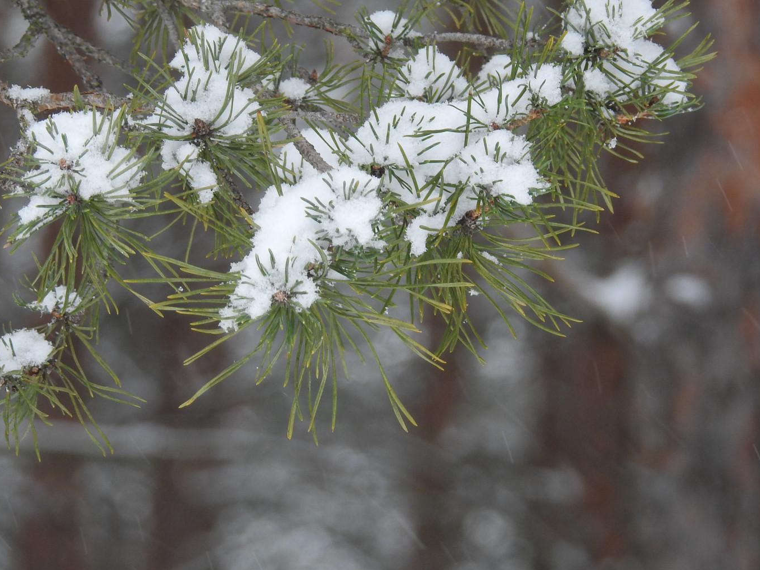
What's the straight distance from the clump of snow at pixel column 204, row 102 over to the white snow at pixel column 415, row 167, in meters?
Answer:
Somewhere around 0.112 m.
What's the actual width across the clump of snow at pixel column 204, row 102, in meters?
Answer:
0.047 m
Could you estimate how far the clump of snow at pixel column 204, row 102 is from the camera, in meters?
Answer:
0.380 m.
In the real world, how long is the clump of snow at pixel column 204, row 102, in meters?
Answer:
It measures roughly 0.078 m.
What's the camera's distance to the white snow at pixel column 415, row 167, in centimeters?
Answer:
39.4 cm.
